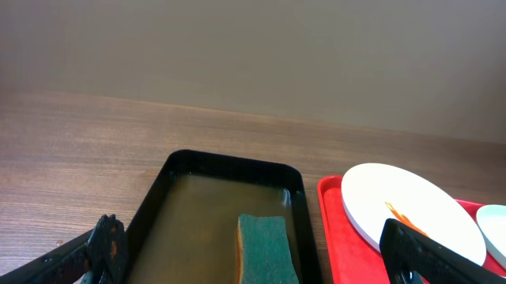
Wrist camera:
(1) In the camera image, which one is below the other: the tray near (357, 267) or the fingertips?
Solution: The tray near (357, 267)
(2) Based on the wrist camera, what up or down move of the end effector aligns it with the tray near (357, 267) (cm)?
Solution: Down: 18 centimeters
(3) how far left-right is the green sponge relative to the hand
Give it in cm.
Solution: Right: 1 centimeter
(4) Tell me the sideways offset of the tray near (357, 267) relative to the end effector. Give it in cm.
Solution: Right: 12 centimeters
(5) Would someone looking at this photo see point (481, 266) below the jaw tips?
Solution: Yes
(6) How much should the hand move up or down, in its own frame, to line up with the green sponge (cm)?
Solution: Down: 14 centimeters
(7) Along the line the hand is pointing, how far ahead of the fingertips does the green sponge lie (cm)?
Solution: 9 centimeters
